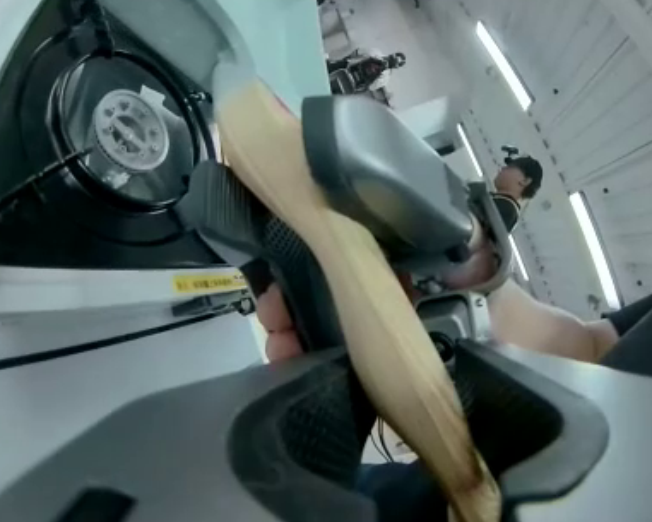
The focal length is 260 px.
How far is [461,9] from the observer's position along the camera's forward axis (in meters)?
2.412

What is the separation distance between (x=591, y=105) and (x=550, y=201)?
166.7 centimetres

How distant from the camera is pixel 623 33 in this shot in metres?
0.516

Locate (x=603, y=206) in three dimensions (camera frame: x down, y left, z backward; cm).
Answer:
(-45.5, -264.5, -152.2)

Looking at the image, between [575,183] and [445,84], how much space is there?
109.77 inches

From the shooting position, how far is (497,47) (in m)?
1.644

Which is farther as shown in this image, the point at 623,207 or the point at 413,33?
the point at 413,33

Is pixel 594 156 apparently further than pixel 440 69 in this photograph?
No

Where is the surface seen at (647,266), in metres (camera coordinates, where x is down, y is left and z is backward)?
(0.193, -2.756, -1.151)

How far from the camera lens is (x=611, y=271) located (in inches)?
55.52

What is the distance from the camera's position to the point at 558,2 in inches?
34.64

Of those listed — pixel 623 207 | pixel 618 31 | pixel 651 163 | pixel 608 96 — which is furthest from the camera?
pixel 623 207

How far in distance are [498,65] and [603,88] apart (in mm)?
1136

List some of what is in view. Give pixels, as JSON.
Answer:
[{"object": "wooden handle", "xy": [358, 295]}]

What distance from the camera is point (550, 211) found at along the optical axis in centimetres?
262.4

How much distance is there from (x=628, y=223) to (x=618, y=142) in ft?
2.570

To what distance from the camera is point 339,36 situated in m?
3.670

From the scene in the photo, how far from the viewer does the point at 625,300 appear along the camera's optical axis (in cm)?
159.0
